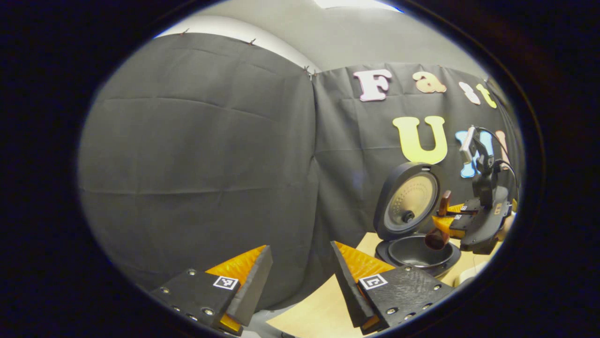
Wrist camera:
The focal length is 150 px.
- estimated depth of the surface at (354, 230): 34.3 inches
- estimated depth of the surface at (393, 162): 30.0 inches
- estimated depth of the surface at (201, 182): 18.9 inches
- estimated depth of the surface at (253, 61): 26.3 inches
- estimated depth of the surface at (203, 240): 17.6 inches
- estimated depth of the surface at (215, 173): 20.8 inches
